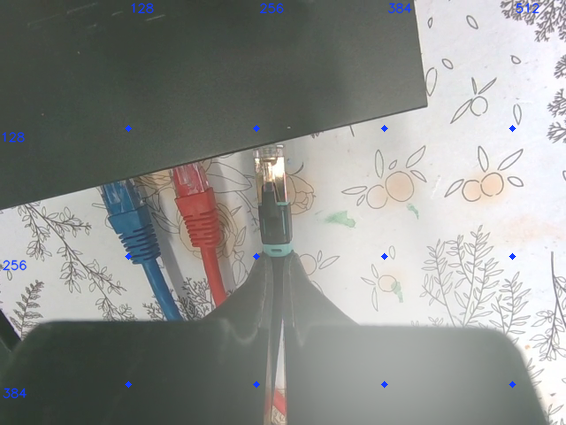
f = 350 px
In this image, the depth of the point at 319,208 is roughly fifteen centimetres.
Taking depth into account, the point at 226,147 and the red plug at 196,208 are three centimetres apart.
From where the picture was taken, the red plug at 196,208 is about thirteen centimetres away.
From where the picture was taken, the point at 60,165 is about twelve centimetres away.
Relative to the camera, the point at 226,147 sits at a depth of twelve centimetres.
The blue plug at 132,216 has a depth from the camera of thirteen centimetres.
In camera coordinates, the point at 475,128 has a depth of thirteen centimetres.
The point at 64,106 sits twelve centimetres from the camera.
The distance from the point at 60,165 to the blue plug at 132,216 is three centimetres.
